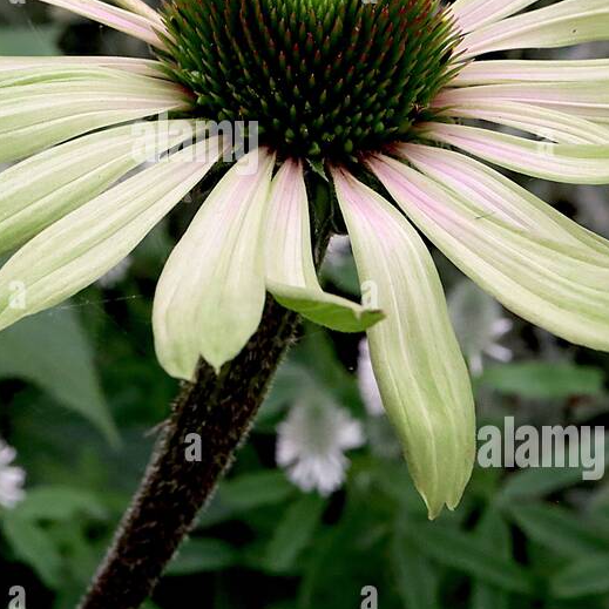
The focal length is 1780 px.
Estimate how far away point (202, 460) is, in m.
0.184
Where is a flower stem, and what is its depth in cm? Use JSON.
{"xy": [180, 480], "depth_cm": 18.6}
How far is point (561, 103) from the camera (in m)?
0.179
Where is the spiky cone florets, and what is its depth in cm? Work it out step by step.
Pixel: (308, 44)
Endpoints: (164, 13), (448, 74)
Apparent size = √((448 − 164)² + (74 − 13)²) = 290 px
Actual size ≈ 3.1 cm
Depth = focal length × actual size / apparent size = 1780 × 3.1 / 290 = 19.0 cm
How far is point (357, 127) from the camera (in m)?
0.185
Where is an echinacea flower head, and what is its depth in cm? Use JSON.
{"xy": [343, 83], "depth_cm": 18.5}
